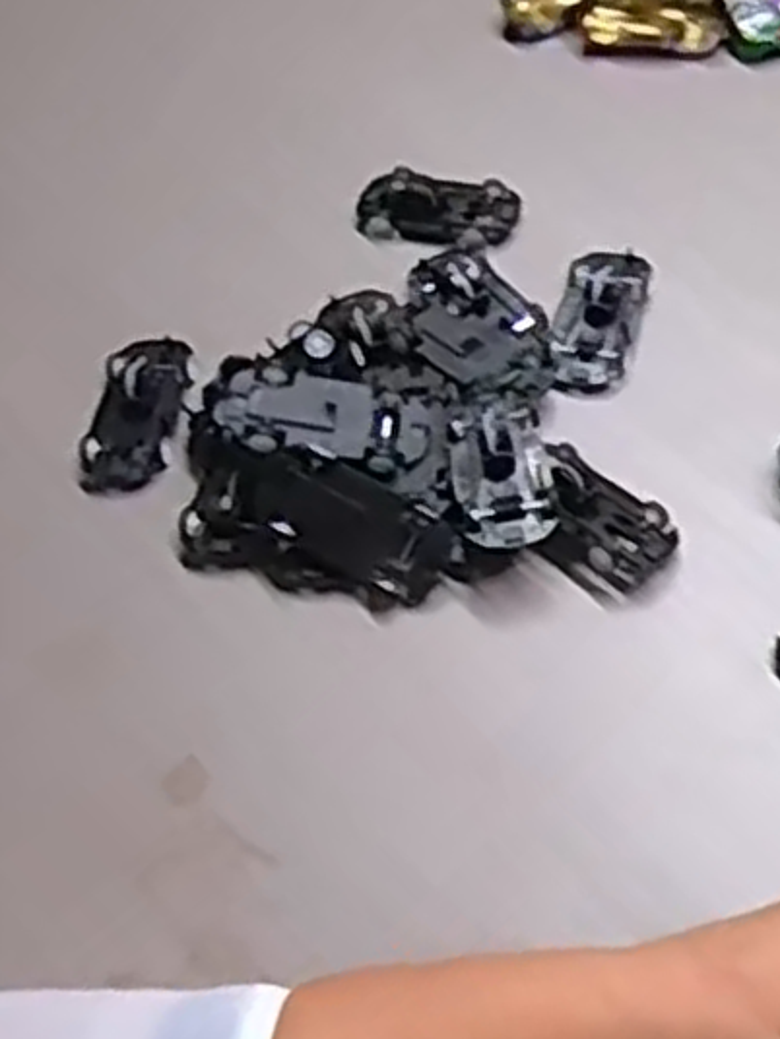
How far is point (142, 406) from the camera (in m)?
0.477
